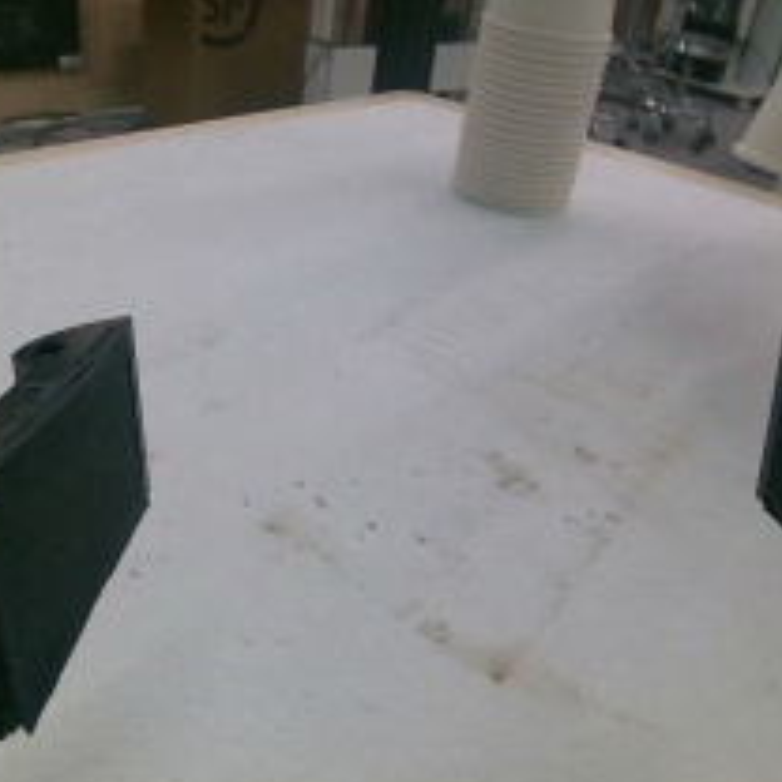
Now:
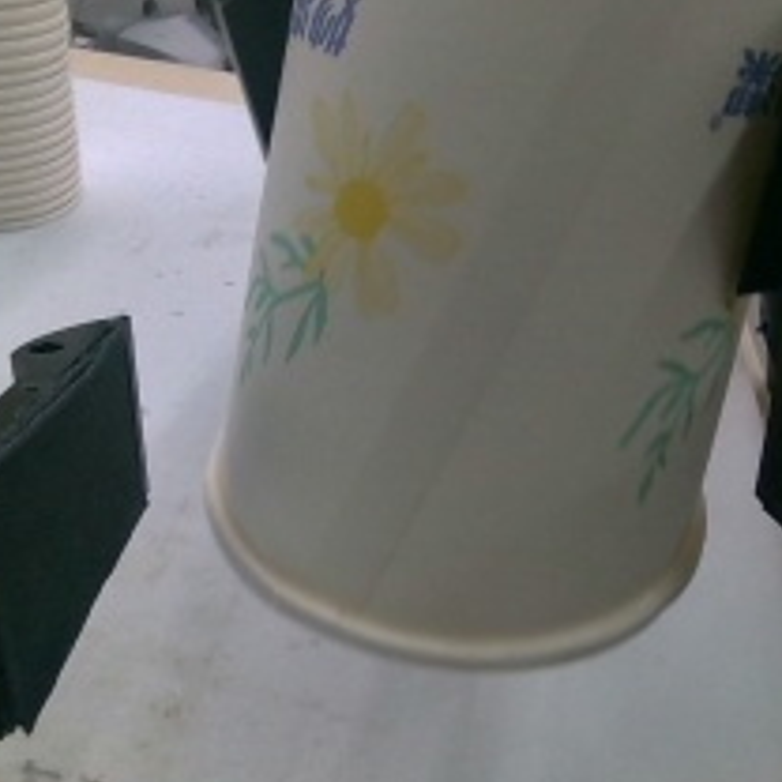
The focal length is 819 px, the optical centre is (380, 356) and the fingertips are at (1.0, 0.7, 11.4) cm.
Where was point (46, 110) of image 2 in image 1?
[573, 139]
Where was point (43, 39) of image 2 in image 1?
[585, 91]
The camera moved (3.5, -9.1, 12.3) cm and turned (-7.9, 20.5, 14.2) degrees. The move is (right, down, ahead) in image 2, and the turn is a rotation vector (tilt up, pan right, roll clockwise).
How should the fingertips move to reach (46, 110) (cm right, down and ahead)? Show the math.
Same point in image 1: (573, 139)
Lens distortion: small
With the camera's turn undone = (573, 139) rotated by (7.9, -20.5, -14.2) degrees = (204, 9)
Shift in x = 204 − 46 = 158 px
Pixels from centre = 204 − 380 = -176 px
Depth = (focal length × move right − pixels from centre × move ahead) ÷ shift = (819 × 3.5 − (-176) × 12.3) ÷ 158 = (2866.5 − (-2164.8)) ÷ 158 = 5031.3 ÷ 158 = 31.8 cm
Right of the camera = (x − centre x) × depth ÷ focal length = (46 − 380) × 31.8 ÷ 819 = -13.0 cm
Down from the camera = (y − centre y) × depth ÷ focal length = (110 − 356) × 31.8 ÷ 819 = -9.6 cm
Offset = (right, down, depth) − fingertips = (-13.0, -9.6, 31.8) − (1.0, 0.7, 11.4) = (-14.0, -10.3, 20.4) cm
If I closed now, would that point be between the fingertips? no
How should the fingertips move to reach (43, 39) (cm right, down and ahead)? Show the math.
Same point in image 1: (585, 91)
Lens distortion: small
With the camera's turn undone = (585, 91) rotated by (7.9, -20.5, -14.2) degrees = (204, -45)
Shift in x = 204 − 43 = 161 px
Pixels from centre = 204 − 380 = -176 px
Depth = (focal length × move right − pixels from centre × move ahead) ÷ shift = (819 × 3.5 − (-176) × 12.3) ÷ 161 = (2866.5 − (-2164.8)) ÷ 161 = 5031.3 ÷ 161 = 31.3 cm
Right of the camera ≈ -13.0 cm
Down from the camera ≈ -12.2 cm
Offset = (right, down, depth) − fingertips = (-13.0, -12.2, 31.3) − (1.0, 0.7, 11.4) = (-14.0, -12.9, 19.9) cm
If I closed now, would that point be between the fingertips? no
